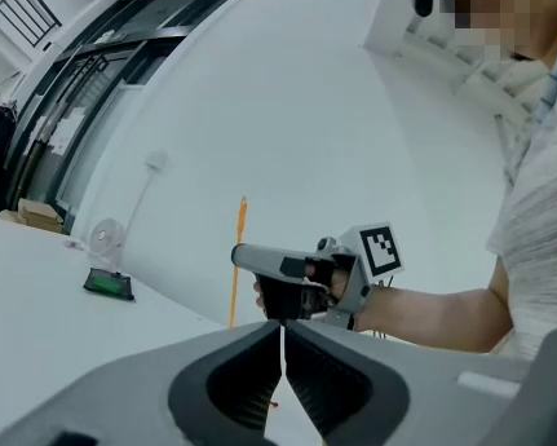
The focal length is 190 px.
Input: Let me know the depth of the surface at (x=433, y=286).
Output: 0.681m
Input: Less than 0.4m between the lens and the surface at (x=428, y=136)?
Output: no
Input: Could you work out the distance between the surface at (x=428, y=136) and the surface at (x=140, y=224)?
Output: 1.461m
Input: If I'm looking through this camera, how far away is the surface at (x=275, y=228)?
Output: 0.737m
Input: Measure how much further back the surface at (x=188, y=105) is relative to the surface at (x=144, y=235).
Output: 0.123m
Input: So is the surface at (x=140, y=224) further from the camera than 0.35m, would you say?
Output: yes
